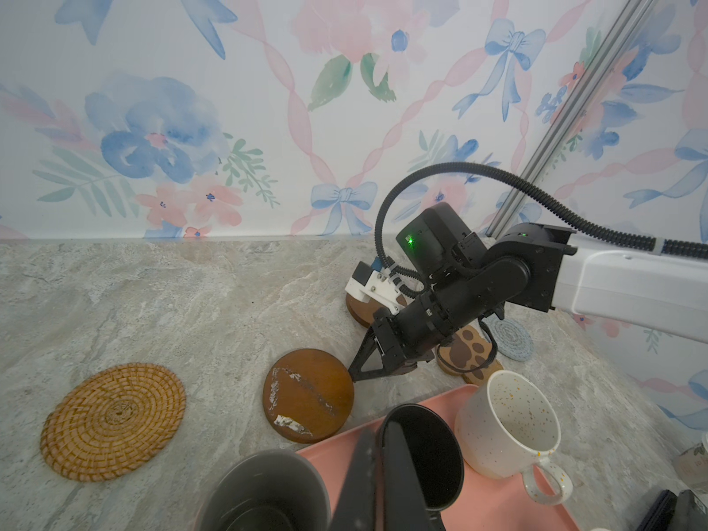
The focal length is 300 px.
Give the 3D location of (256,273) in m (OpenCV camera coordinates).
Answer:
(-0.155, 0.013, 0.494)

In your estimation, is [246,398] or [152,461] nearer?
[152,461]

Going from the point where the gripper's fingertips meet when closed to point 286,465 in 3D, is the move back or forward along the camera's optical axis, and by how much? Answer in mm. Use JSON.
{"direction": "forward", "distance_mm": 128}

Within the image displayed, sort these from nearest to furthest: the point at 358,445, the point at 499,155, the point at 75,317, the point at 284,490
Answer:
the point at 358,445 → the point at 284,490 → the point at 75,317 → the point at 499,155

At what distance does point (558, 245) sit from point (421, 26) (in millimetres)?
410

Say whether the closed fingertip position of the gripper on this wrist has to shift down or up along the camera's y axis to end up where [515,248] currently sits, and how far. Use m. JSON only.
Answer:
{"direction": "up", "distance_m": 0.067}

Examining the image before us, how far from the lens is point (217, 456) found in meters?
0.301

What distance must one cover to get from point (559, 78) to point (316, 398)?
0.768 meters

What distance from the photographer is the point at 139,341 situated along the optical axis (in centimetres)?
36.8

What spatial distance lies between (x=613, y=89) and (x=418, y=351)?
2.334ft

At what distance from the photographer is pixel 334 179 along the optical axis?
0.576 m

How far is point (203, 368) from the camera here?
1.186 feet

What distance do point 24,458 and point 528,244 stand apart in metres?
0.465

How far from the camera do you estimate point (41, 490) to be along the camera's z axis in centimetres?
25.8

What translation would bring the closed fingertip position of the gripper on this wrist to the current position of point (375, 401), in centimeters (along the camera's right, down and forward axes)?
(2.2, 11.3, 29.2)

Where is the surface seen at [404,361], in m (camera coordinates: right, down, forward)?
(0.055, 0.097, 0.315)

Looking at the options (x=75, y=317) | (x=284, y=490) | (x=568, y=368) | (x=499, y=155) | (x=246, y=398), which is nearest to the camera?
(x=284, y=490)

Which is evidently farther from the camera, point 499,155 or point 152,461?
point 499,155

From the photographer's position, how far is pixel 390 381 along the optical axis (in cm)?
41.3

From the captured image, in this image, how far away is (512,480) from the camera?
0.351m

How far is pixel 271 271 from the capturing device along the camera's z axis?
1.654 ft

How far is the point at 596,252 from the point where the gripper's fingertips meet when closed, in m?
0.241

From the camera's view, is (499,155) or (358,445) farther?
(499,155)

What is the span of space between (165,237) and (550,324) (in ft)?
2.483

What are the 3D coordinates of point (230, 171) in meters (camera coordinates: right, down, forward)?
(-0.196, -0.139, 0.496)

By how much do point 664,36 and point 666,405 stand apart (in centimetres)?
67.3

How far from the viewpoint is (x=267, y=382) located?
355mm
